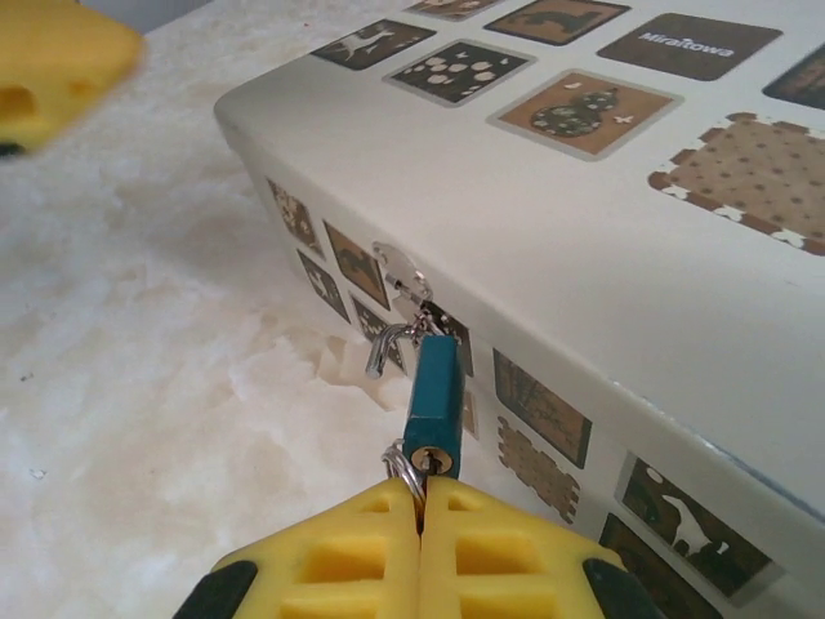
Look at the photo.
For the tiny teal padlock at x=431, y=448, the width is 1 cm.
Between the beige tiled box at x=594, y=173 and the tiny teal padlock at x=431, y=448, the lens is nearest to the tiny teal padlock.
